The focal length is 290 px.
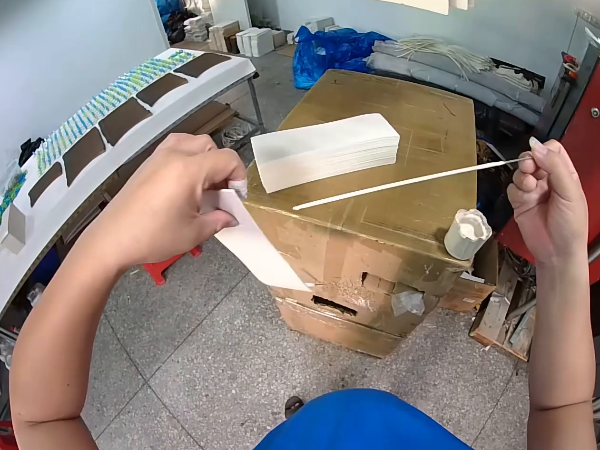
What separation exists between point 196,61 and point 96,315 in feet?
6.493

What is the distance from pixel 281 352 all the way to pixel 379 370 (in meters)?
0.479

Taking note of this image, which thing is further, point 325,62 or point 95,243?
point 325,62

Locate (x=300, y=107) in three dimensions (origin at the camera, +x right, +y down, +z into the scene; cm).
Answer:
(-0.1, -32.6, 76.4)

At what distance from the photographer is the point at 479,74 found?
1858 millimetres

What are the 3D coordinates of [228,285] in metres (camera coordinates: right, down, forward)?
(-0.393, 0.324, 1.526)

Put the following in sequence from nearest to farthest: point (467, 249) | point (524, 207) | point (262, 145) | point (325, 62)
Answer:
1. point (524, 207)
2. point (467, 249)
3. point (262, 145)
4. point (325, 62)

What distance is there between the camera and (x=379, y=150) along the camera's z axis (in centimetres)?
58.2

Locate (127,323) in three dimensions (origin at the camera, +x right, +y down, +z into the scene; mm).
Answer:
(-1046, 566, 1448)

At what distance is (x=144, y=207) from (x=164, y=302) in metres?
1.563

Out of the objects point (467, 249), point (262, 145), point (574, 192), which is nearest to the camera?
point (574, 192)

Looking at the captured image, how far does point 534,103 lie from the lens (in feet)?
5.239

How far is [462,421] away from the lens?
37.71 inches

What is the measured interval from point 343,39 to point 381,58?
2.118ft

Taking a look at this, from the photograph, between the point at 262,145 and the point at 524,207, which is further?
the point at 262,145

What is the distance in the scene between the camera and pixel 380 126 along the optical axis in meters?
0.579

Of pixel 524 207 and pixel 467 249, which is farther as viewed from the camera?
pixel 467 249

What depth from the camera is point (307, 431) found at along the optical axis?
29.3 cm

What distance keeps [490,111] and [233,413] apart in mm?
2721

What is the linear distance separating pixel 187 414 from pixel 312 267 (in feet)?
3.676

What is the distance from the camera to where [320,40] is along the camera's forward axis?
260.9cm

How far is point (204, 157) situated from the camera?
213 millimetres

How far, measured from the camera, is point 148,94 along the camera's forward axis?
151.0 centimetres
